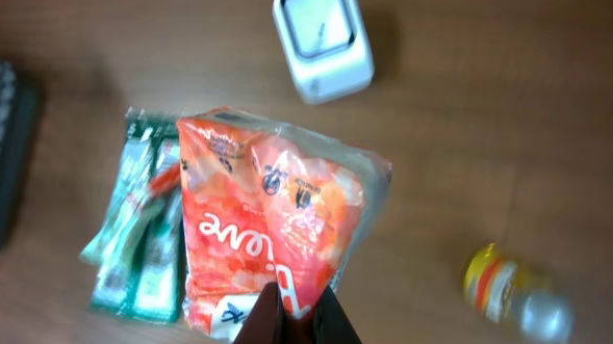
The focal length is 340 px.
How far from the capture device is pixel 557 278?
0.36 metres

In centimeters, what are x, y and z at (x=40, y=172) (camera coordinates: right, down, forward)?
(-45.3, 0.0, 55.7)

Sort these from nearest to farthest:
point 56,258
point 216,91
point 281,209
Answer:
point 281,209 → point 216,91 → point 56,258

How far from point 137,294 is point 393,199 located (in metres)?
0.37

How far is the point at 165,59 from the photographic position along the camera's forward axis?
0.52 m

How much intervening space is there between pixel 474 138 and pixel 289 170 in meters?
0.37

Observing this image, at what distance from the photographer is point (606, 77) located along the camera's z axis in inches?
14.49

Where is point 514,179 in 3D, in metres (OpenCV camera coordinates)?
(0.231, 0.008, 0.378)

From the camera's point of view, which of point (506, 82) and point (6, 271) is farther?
point (6, 271)

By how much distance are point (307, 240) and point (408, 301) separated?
1.172 ft

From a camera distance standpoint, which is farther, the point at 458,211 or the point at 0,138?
the point at 0,138

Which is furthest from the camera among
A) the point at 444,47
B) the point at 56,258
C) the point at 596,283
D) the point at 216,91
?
the point at 56,258

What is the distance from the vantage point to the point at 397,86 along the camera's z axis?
0.42 meters

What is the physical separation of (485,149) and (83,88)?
0.61 meters

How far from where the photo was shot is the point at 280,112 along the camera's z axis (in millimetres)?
458

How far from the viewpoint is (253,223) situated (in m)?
0.10

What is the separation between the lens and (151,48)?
1.731 feet

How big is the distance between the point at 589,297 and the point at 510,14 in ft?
1.06

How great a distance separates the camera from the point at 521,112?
384 mm

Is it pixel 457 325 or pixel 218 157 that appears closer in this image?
pixel 218 157

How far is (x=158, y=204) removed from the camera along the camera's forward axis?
17.85 inches

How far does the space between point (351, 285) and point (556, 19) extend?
1.270 feet

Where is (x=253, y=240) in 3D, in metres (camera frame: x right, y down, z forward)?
(-0.016, 0.021, 0.101)
